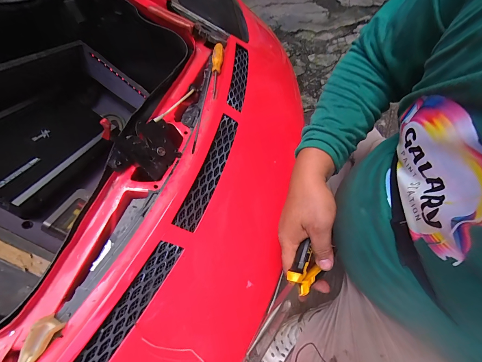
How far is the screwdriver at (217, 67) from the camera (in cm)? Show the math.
Edge pixels: (219, 43), (213, 98)
True span across the line of sight ≈ 12.7 cm
Apparent span = √((219 - 213)² + (98 - 43)²) = 55 px
Focal length ≈ 240 px
Depth = focal length × true span / apparent span = 240 × 12.7 / 55 = 55.4 cm
